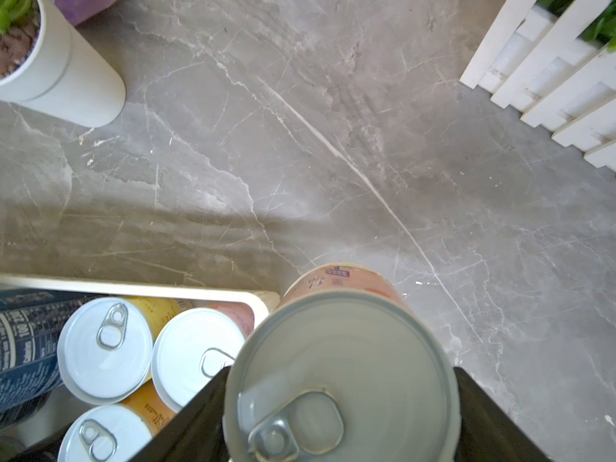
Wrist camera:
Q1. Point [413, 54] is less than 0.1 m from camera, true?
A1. No

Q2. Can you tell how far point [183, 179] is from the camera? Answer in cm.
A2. 29.8 cm

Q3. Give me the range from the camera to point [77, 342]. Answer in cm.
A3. 22.4 cm

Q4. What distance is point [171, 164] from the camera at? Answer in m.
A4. 0.302 m

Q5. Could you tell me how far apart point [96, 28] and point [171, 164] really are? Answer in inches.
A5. 7.0 in

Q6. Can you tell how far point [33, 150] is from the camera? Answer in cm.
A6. 32.6 cm

